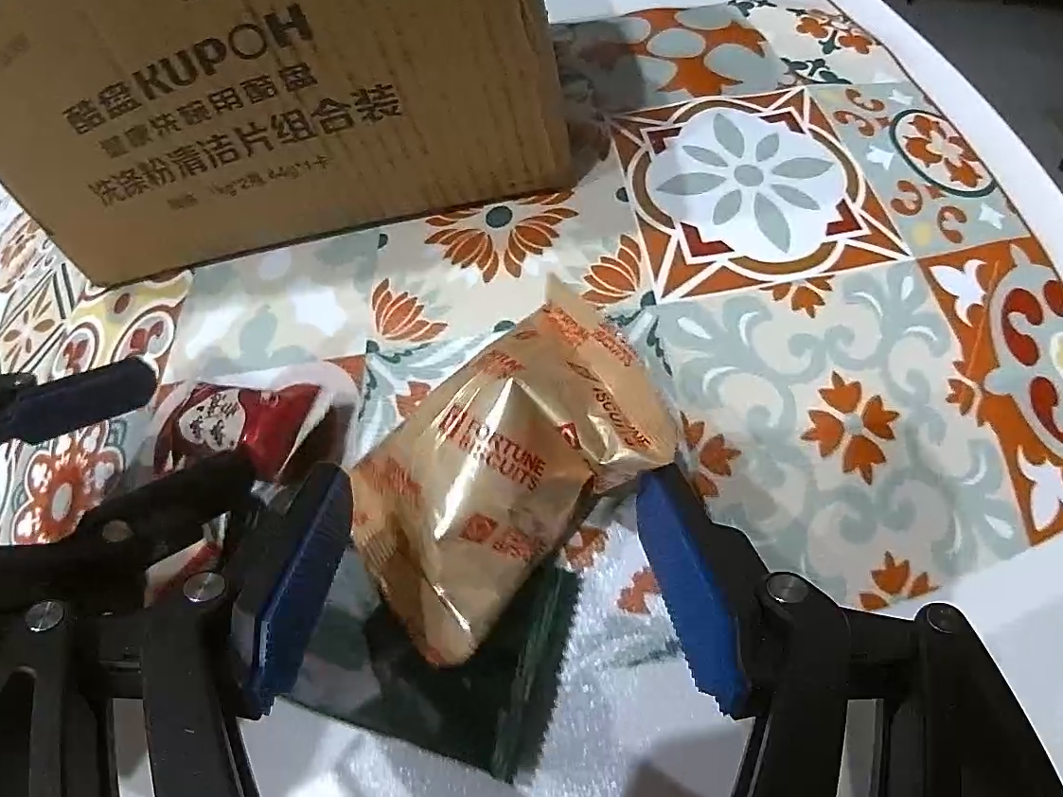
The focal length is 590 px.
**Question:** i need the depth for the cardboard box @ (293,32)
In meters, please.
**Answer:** Around 0.147 m

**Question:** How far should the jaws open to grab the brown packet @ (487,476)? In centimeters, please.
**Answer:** Around 4.4 cm

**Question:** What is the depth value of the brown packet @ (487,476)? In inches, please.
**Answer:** Around 4.5 in

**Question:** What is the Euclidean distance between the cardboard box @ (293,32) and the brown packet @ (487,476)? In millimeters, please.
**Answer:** Around 131 mm

